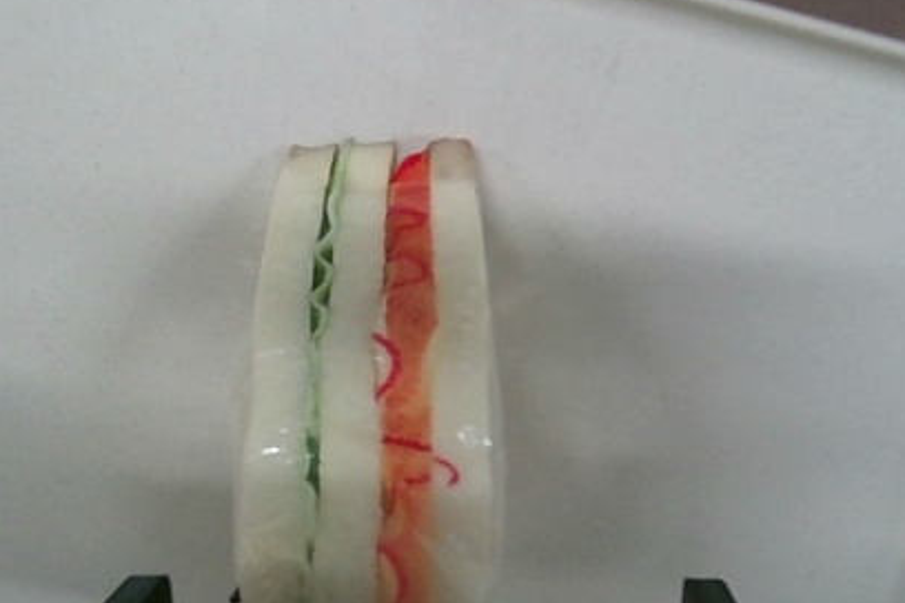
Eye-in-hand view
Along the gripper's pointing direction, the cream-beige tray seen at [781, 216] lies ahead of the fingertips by 8 centimeters.
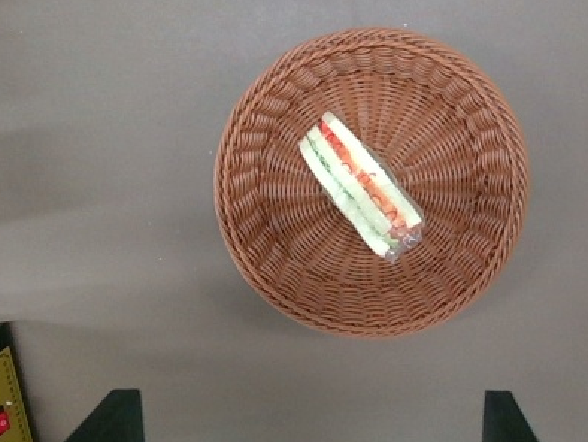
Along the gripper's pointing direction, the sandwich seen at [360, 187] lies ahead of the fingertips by 34 centimeters.
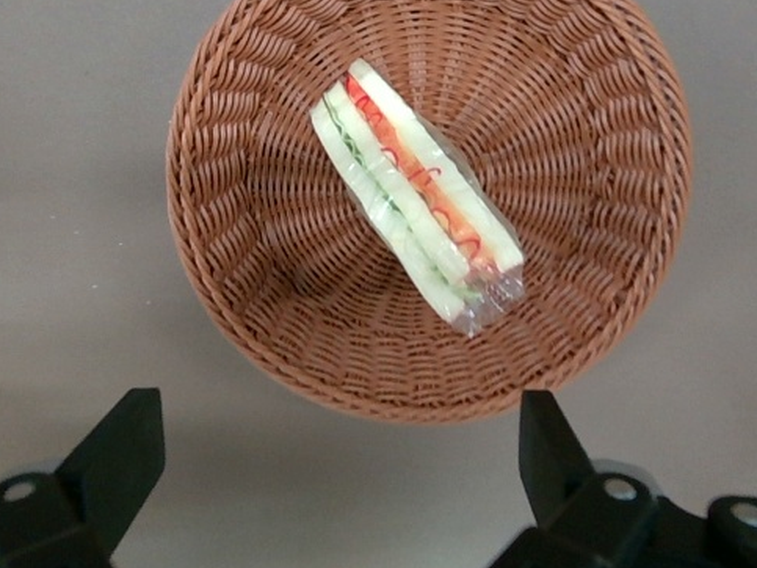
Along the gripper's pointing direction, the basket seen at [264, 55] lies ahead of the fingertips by 19 centimeters.
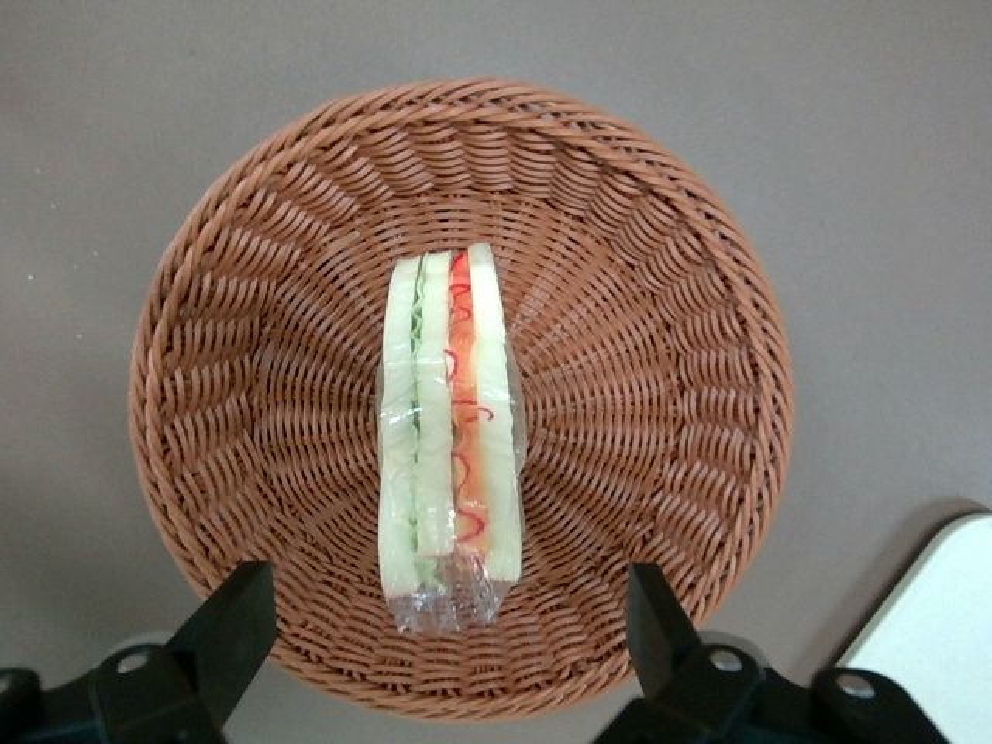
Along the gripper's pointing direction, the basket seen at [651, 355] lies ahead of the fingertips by 15 centimeters.
